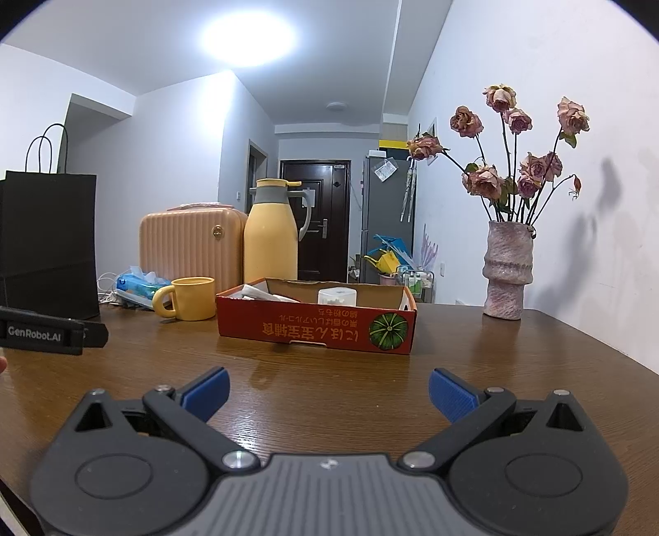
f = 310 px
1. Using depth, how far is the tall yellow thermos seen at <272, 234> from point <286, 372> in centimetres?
Taking depth into account, the tall yellow thermos seen at <272, 234> and point <286, 372> are 41.7 centimetres apart.
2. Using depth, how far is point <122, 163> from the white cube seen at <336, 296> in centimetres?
Taking depth into account, point <122, 163> and the white cube seen at <336, 296> are 373.6 centimetres apart.
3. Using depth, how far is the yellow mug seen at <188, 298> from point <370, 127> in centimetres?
Taking depth into account, the yellow mug seen at <188, 298> and point <370, 127> are 471.6 centimetres apart.
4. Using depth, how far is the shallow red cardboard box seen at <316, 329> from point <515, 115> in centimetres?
Taking depth into account, the shallow red cardboard box seen at <316, 329> and point <515, 115> are 57.1 centimetres apart.
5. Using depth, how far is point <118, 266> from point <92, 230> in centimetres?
Taking depth into account, point <118, 266> and point <92, 230> are 319.2 centimetres apart.
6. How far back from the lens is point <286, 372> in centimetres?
The camera sees point <286, 372> at a depth of 39.1 centimetres.
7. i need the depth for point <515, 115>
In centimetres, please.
In camera coordinates, point <515, 115> has a depth of 45.0 centimetres.
